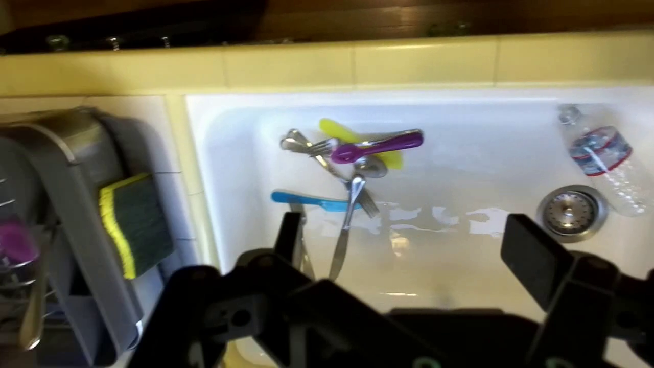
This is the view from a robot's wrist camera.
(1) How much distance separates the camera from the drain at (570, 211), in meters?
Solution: It's 0.636 meters away.
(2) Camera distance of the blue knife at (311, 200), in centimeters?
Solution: About 70.2 centimeters.
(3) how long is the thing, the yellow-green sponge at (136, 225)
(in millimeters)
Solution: It's 121 millimeters long.
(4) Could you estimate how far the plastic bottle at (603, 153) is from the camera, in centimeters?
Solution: Looks like 55.5 centimeters.
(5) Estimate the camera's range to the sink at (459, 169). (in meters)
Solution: 0.637 meters or so.
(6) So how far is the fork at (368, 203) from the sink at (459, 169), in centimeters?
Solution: I'd say 16.8 centimeters.
